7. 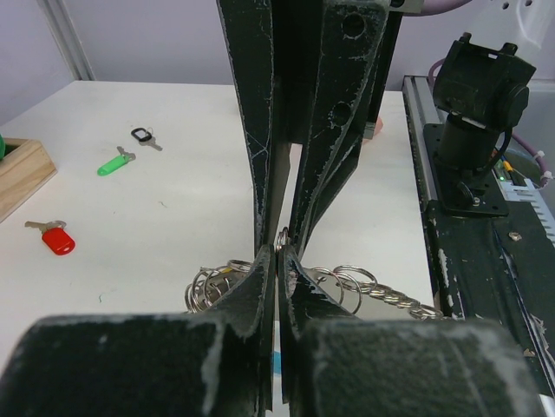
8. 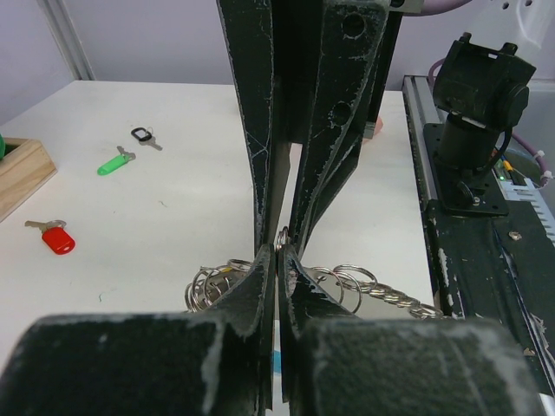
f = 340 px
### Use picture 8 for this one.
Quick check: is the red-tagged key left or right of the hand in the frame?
left

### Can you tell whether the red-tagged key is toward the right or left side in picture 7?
left

